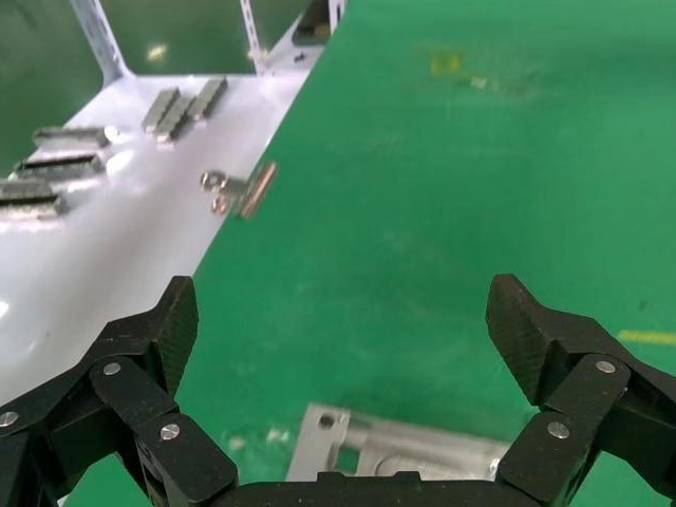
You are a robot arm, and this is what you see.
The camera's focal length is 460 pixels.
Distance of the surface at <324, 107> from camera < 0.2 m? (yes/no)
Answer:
no
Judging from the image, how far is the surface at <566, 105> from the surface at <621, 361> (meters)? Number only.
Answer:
0.417
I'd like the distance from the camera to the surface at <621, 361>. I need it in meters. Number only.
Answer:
0.110
